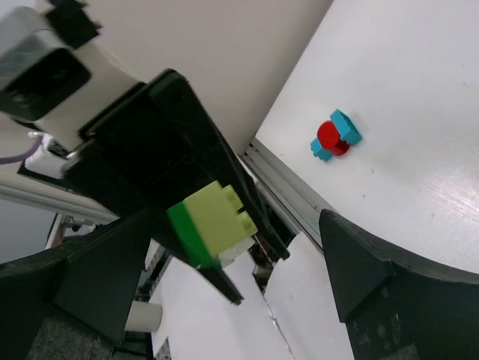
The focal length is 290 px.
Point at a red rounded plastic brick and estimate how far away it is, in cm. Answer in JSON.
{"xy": [328, 135], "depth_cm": 51.0}
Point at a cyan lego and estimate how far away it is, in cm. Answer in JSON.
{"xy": [348, 131], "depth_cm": 47.4}
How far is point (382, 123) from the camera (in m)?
0.463
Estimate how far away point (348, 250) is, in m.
0.107
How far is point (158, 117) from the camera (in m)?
0.174
